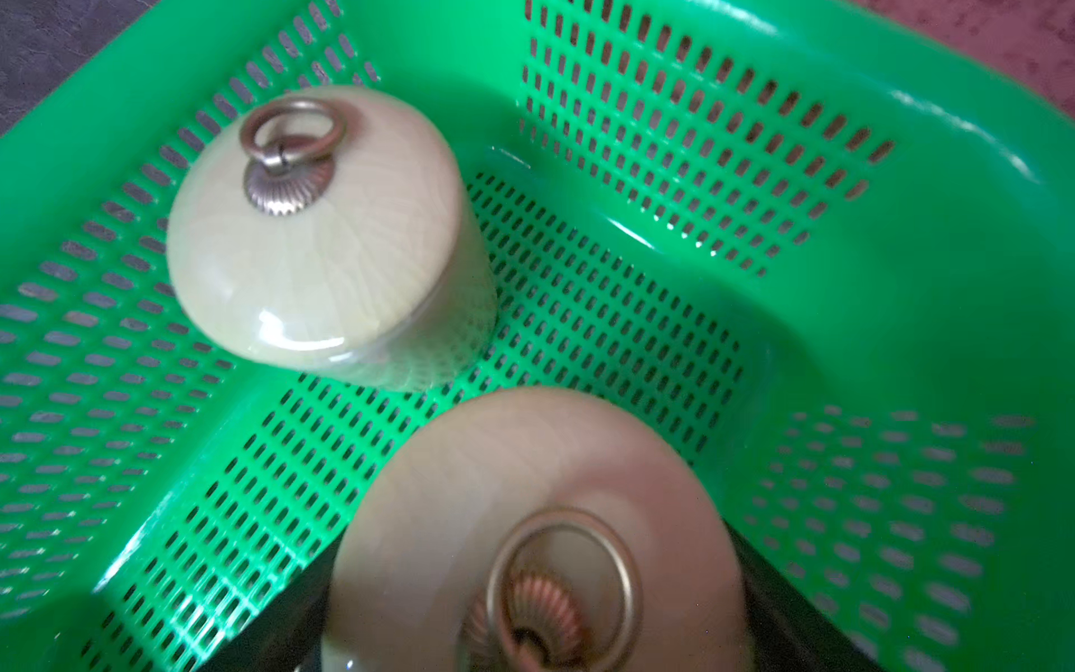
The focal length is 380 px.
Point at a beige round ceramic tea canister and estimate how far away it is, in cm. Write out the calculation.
Location: (330, 262)
Edges: (309, 371), (370, 90)
Size in the image = √((370 − 309)² + (371 − 90)²) = 288 px
Real size ≈ 7.6 cm
Depth = focal length × real size ÷ size in the image = 380 × 7.6 ÷ 288 = 10.0 cm
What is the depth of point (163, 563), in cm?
16.3
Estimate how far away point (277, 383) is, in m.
0.180
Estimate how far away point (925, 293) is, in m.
0.116
